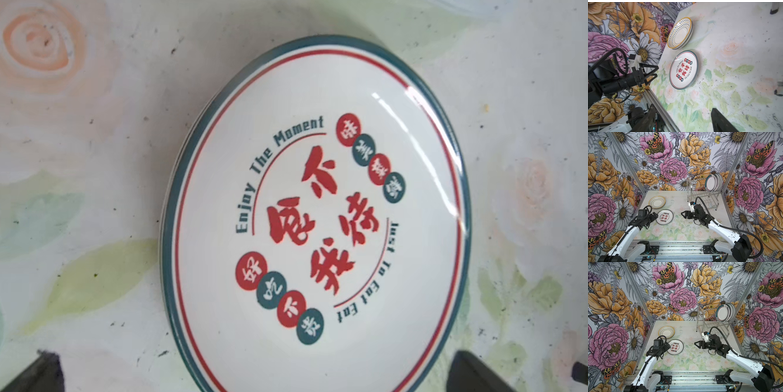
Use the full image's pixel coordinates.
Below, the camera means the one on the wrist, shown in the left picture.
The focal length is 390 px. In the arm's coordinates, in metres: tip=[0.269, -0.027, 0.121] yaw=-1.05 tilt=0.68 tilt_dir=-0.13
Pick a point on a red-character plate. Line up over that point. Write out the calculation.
Red-character plate: at (311, 241)
Spot straight below the gripper: (171, 294)
Error right in the image ≈ 0.082 m
Error up in the image ≈ 0.013 m
Image right, in the arm's axes = (cos(yaw), sin(yaw)) = (cos(-1.05), sin(-1.05)) = (0.498, -0.867)
Image up, in the arm's axes = (-sin(yaw), cos(yaw)) = (0.867, 0.498)
Move = error right * image right + error up * image up = 0.082 * (0.498, -0.867) + 0.013 * (0.867, 0.498) = (0.052, -0.065) m
Goal = tip + move = (0.269, -0.027) + (0.052, -0.065) = (0.321, -0.092) m
Length of the move = sqrt(0.052^2 + (-0.065)^2) = 0.083 m
Lined up before the move (within 0.02 m)? 0.083 >= 0.02, so no
